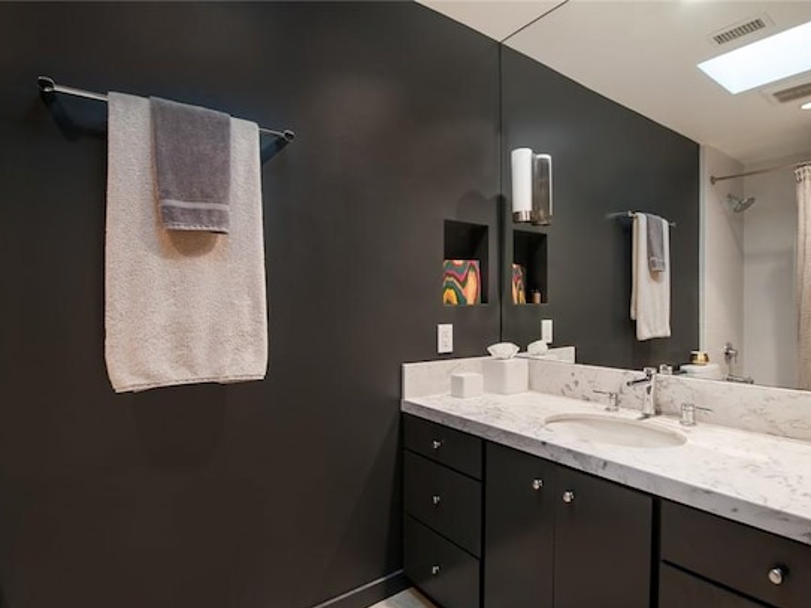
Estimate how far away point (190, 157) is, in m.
1.31
